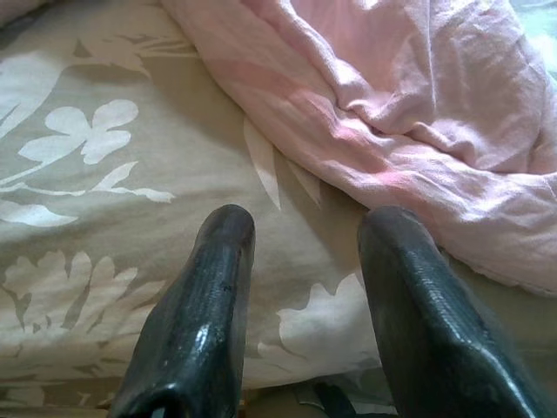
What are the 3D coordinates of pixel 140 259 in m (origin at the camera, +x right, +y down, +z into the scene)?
(-0.061, 0.022, 0.151)

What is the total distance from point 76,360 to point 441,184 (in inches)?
7.12

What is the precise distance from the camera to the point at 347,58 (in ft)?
0.539

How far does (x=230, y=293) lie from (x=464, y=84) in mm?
145

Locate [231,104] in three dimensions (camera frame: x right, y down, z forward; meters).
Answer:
(-0.024, -0.052, 0.175)

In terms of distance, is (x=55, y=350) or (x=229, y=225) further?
(x=55, y=350)

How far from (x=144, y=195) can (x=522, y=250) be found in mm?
162

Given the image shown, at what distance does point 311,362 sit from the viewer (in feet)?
0.538

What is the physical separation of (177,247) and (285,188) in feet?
0.179

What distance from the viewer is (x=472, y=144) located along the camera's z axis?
0.491 ft

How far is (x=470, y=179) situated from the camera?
0.472 feet

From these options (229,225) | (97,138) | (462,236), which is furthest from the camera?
(97,138)

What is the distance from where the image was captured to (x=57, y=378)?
0.576 ft

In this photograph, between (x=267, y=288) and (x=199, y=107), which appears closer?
(x=267, y=288)

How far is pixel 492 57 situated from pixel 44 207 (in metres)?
0.206

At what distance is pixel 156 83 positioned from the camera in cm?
18.2

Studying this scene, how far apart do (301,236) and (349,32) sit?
98mm

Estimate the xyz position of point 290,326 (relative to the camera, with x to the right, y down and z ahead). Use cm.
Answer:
(0.5, 5.4, 15.7)

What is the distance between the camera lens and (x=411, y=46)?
154 millimetres

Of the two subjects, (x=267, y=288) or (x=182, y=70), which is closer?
(x=267, y=288)

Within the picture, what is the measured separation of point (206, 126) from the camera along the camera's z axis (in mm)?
171

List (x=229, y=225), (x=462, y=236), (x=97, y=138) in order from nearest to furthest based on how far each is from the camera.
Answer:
(x=229, y=225)
(x=462, y=236)
(x=97, y=138)

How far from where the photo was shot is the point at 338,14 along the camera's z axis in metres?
0.165
